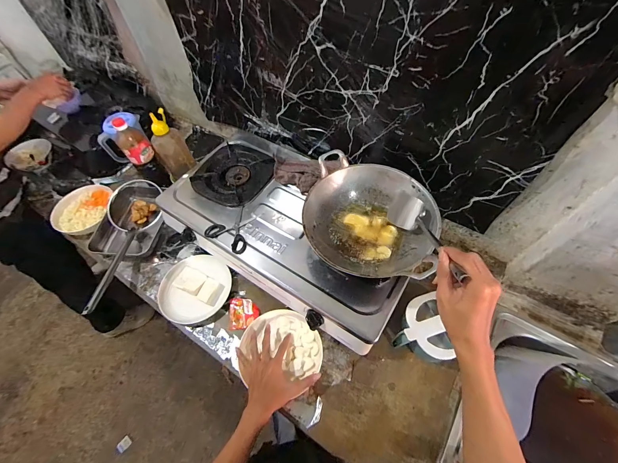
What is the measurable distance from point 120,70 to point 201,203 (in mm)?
745

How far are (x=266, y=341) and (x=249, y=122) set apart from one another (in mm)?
685

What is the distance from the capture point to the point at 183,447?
1188 mm

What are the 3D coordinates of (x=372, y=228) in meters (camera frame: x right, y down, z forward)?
(0.147, -0.007, 0.648)

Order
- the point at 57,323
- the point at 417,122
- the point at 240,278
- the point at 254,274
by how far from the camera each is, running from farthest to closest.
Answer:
the point at 57,323 > the point at 240,278 > the point at 254,274 > the point at 417,122

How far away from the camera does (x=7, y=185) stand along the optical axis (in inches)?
34.41

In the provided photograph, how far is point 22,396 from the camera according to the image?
1.208 m

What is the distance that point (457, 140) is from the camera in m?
0.578

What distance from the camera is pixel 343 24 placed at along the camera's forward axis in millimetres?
536

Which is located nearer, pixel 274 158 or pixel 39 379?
pixel 274 158

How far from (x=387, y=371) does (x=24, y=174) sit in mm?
1283

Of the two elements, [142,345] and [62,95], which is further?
[142,345]

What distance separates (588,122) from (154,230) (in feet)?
3.291

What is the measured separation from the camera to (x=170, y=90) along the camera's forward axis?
1030 mm

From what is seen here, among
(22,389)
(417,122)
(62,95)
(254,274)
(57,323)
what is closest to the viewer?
(417,122)

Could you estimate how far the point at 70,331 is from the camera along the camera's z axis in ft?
4.485

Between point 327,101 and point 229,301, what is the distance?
56.9 centimetres

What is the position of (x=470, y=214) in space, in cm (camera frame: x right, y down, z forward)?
(39.9, -4.2, 68.4)

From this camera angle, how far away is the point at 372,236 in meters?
0.640

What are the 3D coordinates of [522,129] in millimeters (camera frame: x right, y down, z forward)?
(380, -182, 495)

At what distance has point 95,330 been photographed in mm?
1363

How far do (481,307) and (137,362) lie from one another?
1.541m

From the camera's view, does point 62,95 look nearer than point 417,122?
No
